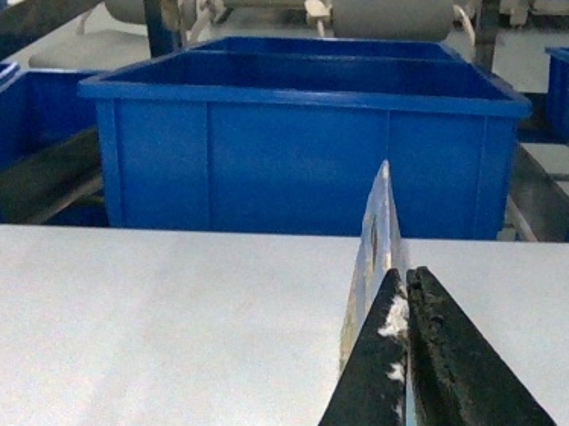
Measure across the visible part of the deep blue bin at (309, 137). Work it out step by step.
Real size ≈ 43.3 cm
Edges: (100, 132), (515, 142)
Size in the image = √((515 - 100)² + (142 - 132)²) = 415 px
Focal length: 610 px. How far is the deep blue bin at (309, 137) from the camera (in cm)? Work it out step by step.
Distance from the camera = focal length × real size / size in the image = 610 × 43.3 / 415 = 63.6 cm
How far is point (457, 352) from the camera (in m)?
0.078
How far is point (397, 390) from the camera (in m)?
0.072
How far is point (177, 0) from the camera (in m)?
1.243
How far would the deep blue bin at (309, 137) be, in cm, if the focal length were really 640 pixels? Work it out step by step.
Distance from the camera = focal length × real size / size in the image = 640 × 43.3 / 415 = 66.8 cm
